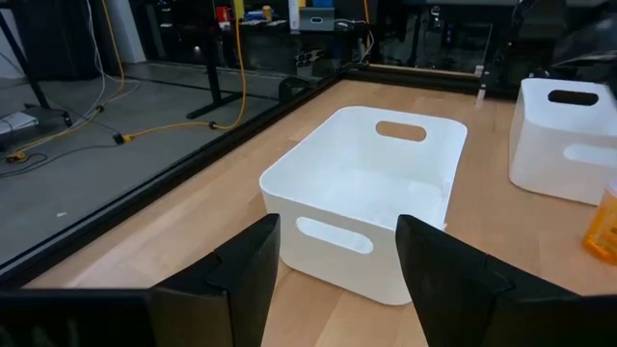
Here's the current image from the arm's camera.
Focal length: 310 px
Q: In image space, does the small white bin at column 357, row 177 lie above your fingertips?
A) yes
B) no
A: A)
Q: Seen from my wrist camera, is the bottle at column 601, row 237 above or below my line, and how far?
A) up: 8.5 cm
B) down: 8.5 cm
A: B)
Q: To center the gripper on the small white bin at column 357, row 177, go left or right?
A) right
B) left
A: A)
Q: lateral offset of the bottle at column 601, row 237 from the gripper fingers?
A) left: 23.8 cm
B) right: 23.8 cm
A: B)
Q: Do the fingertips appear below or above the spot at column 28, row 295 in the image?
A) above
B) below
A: A)
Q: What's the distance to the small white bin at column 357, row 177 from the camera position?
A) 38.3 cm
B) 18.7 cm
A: A)
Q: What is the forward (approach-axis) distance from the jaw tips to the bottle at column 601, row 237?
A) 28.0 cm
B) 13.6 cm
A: B)
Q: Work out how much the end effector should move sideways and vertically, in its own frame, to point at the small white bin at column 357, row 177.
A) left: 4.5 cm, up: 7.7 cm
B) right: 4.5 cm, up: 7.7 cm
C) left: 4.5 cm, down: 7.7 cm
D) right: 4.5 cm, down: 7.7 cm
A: D)
